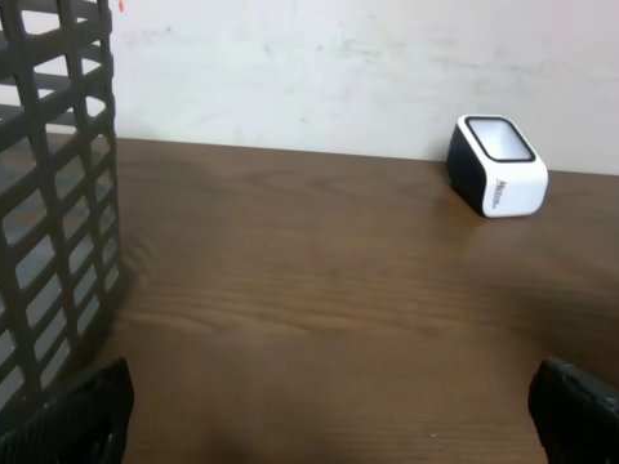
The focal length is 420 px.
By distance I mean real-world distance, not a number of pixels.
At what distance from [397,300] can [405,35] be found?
35.9 cm

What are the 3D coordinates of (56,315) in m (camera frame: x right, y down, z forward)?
(-0.128, 0.042, 0.215)

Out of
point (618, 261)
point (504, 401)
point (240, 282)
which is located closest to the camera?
point (504, 401)

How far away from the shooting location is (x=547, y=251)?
1.459 ft

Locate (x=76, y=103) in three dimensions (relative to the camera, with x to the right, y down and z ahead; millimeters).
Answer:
(-108, -59, 198)

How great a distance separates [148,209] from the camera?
44.4 cm

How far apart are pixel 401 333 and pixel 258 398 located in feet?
0.405

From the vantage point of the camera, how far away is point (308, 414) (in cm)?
26.4

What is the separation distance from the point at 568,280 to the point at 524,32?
33.3 cm

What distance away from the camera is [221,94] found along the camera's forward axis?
0.567 m

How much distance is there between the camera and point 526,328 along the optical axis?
34.5cm

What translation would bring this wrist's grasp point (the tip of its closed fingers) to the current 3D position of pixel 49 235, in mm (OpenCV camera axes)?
(-119, -32, 96)

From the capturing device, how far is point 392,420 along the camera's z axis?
0.264 metres

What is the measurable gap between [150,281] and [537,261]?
14.94 inches

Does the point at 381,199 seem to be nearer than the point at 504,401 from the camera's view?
No

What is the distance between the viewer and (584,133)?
0.607 metres

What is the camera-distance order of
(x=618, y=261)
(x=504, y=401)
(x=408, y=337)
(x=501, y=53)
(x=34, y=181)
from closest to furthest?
(x=34, y=181)
(x=504, y=401)
(x=408, y=337)
(x=618, y=261)
(x=501, y=53)

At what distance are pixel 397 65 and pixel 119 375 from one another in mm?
543

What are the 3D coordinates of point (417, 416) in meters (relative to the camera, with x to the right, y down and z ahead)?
(0.070, 0.120, 0.268)

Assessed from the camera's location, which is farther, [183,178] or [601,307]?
[183,178]

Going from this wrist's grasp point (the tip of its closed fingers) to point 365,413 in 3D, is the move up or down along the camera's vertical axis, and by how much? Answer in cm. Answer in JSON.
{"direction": "down", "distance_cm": 8.3}

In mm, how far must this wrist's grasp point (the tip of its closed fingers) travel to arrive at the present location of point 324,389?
198

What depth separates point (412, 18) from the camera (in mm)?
520

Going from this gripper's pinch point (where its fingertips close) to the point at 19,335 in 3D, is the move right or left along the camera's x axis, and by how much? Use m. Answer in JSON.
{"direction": "left", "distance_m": 0.125}

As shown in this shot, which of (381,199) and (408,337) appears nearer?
(408,337)

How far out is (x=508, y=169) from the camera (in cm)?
46.8

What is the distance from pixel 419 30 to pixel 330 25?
0.375 feet
